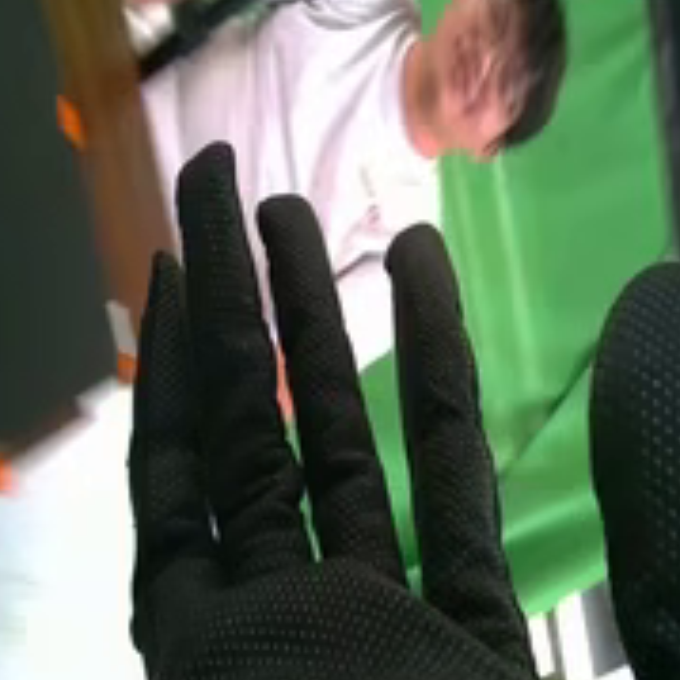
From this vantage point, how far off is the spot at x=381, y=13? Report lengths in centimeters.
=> Approximately 70.6 centimeters
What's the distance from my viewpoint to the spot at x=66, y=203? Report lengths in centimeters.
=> Approximately 30.3 centimeters
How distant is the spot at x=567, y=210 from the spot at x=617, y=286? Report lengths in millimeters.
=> Approximately 188 millimeters
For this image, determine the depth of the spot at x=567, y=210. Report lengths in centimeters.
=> Approximately 124.2 centimeters
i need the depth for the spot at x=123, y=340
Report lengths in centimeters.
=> Approximately 34.0 centimeters
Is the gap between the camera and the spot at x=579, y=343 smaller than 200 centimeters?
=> Yes
